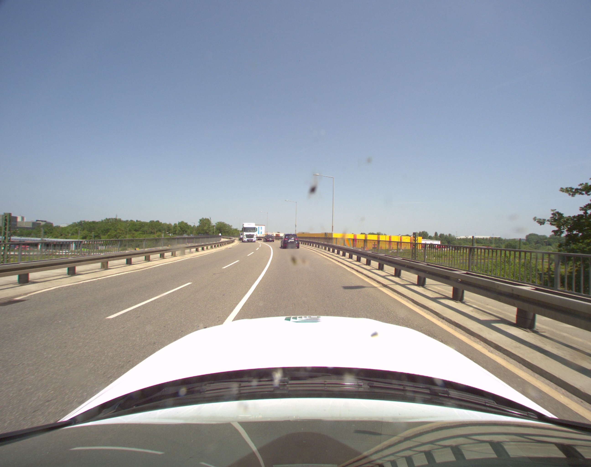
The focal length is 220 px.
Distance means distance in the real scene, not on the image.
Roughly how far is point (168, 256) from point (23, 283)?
288 inches

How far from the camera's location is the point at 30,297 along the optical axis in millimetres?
5586

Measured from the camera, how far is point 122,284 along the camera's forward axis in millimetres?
6857

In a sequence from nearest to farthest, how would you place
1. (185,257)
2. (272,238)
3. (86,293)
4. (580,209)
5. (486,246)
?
(86,293)
(486,246)
(580,209)
(185,257)
(272,238)

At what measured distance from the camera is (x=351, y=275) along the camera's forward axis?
26.3ft

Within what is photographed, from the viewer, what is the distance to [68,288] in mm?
6386

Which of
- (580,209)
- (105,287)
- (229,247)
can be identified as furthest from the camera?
(229,247)

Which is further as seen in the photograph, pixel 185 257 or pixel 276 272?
pixel 185 257

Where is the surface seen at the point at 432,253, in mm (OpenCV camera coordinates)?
(5768, 928, 9573)

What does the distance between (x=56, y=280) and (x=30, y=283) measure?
579mm

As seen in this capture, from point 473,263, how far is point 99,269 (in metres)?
14.0

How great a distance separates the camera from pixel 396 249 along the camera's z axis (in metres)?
12.8

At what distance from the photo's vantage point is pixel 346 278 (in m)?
7.53

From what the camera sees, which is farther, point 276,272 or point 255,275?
point 276,272

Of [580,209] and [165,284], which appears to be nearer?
[165,284]

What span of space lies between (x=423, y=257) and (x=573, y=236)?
5498 millimetres

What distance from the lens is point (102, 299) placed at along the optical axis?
549 cm

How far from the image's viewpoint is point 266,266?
33.4 feet

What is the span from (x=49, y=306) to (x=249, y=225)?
3962 centimetres

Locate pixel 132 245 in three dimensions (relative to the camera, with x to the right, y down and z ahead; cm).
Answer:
(-1102, 85, 1456)

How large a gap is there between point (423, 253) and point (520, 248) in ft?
13.9

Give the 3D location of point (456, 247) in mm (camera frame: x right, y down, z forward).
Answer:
(5845, 560, 8233)

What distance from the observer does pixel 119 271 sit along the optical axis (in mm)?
9047
